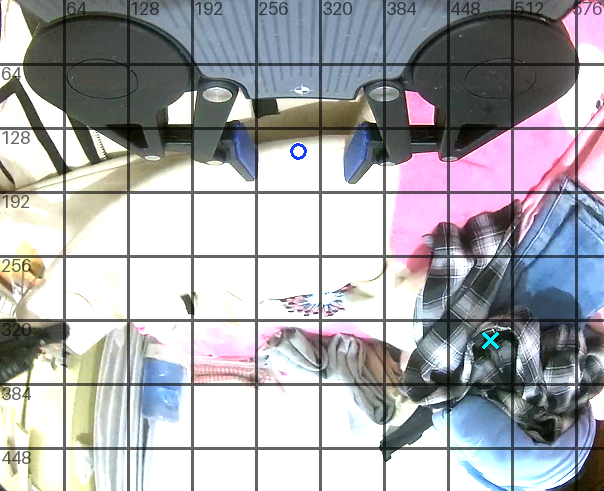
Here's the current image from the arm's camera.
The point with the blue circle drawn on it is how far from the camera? The point with the blue circle drawn on it is at a depth of 0.152 meters.
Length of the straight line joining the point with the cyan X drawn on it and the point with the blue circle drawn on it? In the real scene, the point with the cyan X drawn on it and the point with the blue circle drawn on it are separated by 0.301 meters, point to point.
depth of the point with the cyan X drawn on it The camera is separated from the point with the cyan X drawn on it by 0.264 meters.
